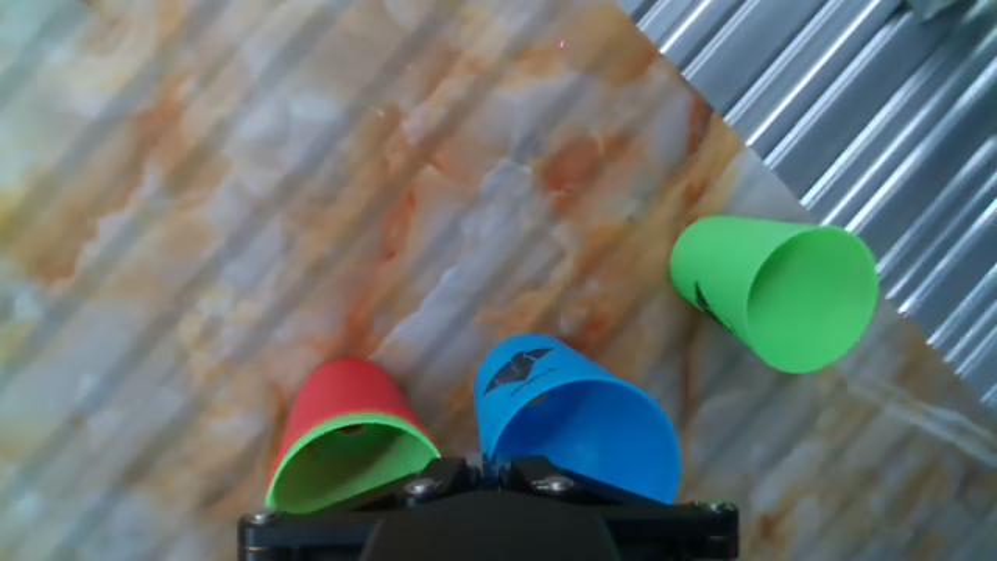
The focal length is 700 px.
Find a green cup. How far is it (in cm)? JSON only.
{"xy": [781, 278], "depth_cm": 40.9}
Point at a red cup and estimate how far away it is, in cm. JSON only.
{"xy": [354, 444], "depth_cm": 38.3}
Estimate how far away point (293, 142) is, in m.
0.350
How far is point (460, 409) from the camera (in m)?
0.407
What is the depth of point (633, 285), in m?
0.420
